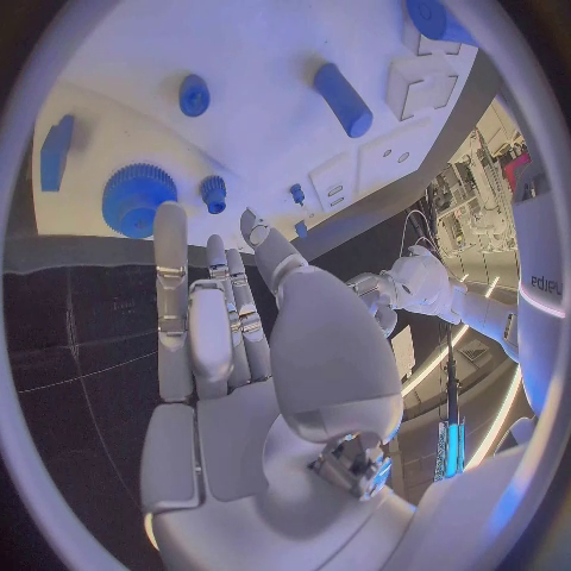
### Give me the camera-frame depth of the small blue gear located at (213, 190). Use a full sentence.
The z-distance from the camera to the small blue gear located at (213, 190) is 4.5 inches.

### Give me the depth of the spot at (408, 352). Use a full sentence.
The z-distance from the camera to the spot at (408, 352) is 39.3 inches.

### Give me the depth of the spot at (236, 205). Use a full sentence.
The z-distance from the camera to the spot at (236, 205) is 6.5 inches.

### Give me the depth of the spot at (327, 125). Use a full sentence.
The z-distance from the camera to the spot at (327, 125) is 4.1 inches.

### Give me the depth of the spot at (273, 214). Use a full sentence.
The z-distance from the camera to the spot at (273, 214) is 8.7 inches.

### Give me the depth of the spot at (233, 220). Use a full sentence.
The z-distance from the camera to the spot at (233, 220) is 7.5 inches.

